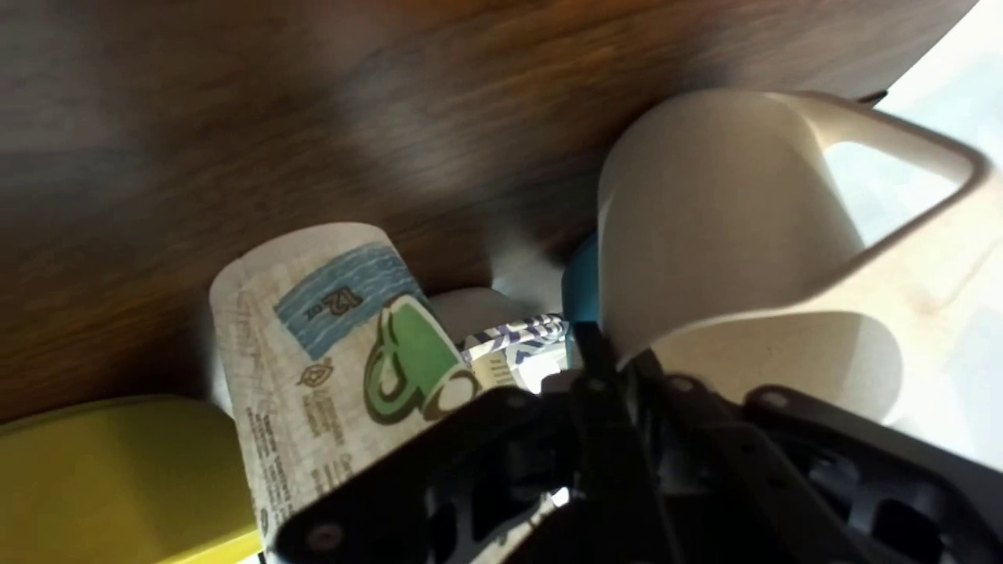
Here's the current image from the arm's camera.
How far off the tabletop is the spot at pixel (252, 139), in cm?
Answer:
0.0 cm.
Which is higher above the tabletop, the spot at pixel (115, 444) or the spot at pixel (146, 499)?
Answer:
The spot at pixel (146, 499).
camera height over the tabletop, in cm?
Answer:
8.5 cm.
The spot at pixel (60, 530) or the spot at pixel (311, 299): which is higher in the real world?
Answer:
The spot at pixel (60, 530).
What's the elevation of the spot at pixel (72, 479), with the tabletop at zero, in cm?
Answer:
2.9 cm.
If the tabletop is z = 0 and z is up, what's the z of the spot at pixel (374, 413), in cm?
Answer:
5.9 cm.
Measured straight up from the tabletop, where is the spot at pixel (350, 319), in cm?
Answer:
3.2 cm.
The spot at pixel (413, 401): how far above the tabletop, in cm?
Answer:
6.0 cm.
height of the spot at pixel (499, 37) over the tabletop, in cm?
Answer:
0.0 cm.
